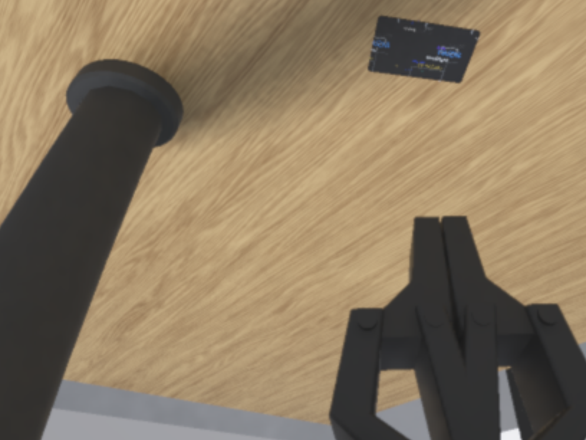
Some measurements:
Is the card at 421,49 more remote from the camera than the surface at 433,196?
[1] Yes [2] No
[2]
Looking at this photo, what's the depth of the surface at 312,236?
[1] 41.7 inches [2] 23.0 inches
[2]
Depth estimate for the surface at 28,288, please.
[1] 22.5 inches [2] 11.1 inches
[2]
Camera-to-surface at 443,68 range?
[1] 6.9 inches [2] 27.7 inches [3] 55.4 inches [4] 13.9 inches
[4]
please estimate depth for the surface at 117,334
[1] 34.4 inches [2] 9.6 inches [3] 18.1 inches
[1]
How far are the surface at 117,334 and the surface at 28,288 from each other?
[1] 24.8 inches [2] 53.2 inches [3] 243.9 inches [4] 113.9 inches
[1]
